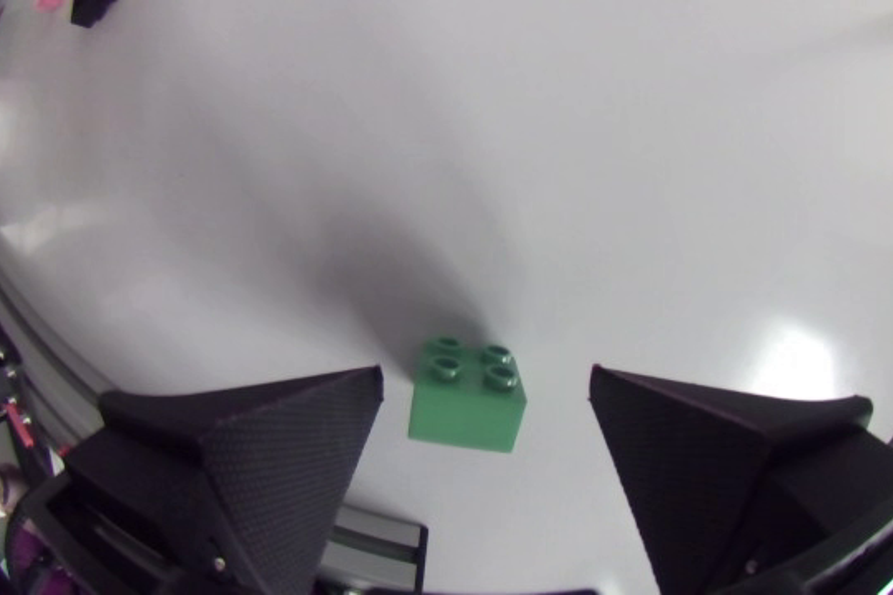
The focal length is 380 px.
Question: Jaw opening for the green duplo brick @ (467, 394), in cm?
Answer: 3.0 centimeters

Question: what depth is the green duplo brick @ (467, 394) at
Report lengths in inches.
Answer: 3.8 inches

